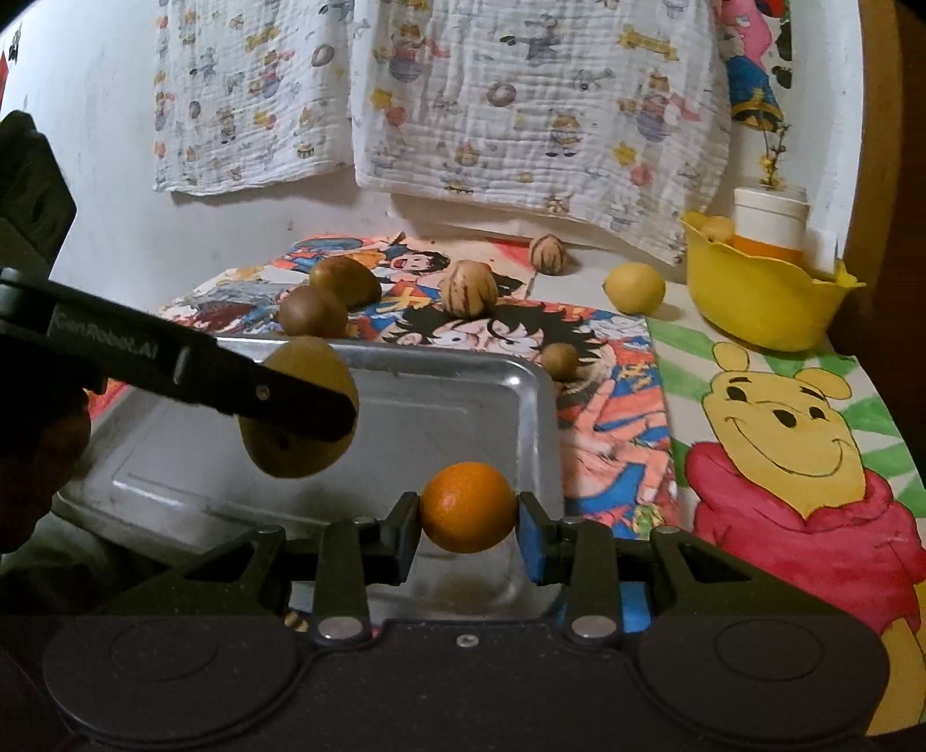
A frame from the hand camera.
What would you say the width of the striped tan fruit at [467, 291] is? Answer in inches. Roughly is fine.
Approximately 2 in.
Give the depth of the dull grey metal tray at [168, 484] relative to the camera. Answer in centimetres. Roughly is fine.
Approximately 21 cm.
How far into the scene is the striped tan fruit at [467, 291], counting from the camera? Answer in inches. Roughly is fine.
Approximately 15 in.
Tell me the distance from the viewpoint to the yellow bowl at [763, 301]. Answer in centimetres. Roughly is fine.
Approximately 32 cm.
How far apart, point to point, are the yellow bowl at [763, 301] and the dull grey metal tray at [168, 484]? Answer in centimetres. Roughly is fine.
Approximately 48 cm.
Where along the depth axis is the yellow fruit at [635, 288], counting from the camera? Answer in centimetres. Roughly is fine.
Approximately 40 cm.
